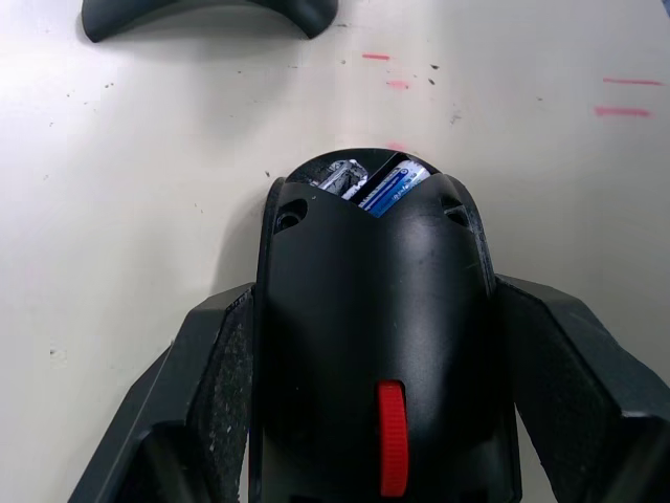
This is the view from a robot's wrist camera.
Q: what depth is the battery at (388, 187) at
[cm]
A: 10.4 centimetres
Q: How far into the scene is the spot at pixel (326, 372), counting from the camera, in cm?
A: 8.0 centimetres
Q: Depth ordering question: the spot at pixel (187, 285) in front of the spot at pixel (260, 40) relative to the camera?
A: yes
Q: Could you estimate how far the spot at pixel (259, 17) is from the camera, in cm?
A: 18.5 centimetres
Q: Roughly how far is the spot at pixel (245, 96) from the battery at (388, 187) in the actual scene, in cm?
A: 8.6 centimetres
Q: Which is closer to where the photo was taken from, the spot at pixel (334, 271) or the spot at pixel (117, 81)?
A: the spot at pixel (334, 271)
